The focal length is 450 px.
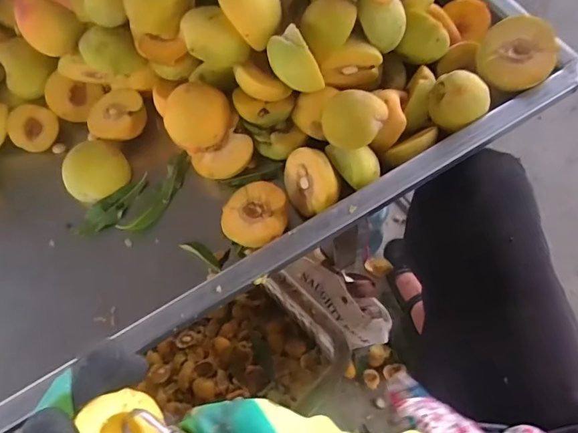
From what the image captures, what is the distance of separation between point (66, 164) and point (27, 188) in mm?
74

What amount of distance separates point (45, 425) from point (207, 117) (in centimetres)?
29.3

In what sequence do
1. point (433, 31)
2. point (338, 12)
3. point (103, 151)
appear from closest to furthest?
point (338, 12), point (433, 31), point (103, 151)

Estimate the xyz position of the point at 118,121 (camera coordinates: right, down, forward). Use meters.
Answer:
(-0.181, -0.101, 0.477)

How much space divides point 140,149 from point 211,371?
15.58 inches

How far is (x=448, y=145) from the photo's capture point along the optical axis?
40.7cm

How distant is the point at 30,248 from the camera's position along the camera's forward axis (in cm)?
46.9

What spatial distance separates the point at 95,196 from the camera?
18.50 inches

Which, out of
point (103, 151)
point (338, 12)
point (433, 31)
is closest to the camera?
point (338, 12)

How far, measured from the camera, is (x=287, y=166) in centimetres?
44.3

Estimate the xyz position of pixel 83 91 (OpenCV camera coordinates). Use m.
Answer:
(-0.228, -0.140, 0.501)

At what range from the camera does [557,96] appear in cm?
41.2

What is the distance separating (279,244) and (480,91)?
229 millimetres

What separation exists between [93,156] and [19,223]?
0.115 metres

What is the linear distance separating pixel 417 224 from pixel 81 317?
34.2 cm

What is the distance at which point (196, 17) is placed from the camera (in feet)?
1.285

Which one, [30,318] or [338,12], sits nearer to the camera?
[338,12]

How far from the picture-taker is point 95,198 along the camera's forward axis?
47.0 cm

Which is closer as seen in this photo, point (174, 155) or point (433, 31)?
point (433, 31)

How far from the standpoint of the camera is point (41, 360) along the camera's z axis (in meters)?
0.417

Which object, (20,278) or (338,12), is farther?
(20,278)

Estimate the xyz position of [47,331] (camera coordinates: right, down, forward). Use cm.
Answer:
(-22.8, 10.9, 42.6)

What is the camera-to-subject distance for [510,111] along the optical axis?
40.5 centimetres
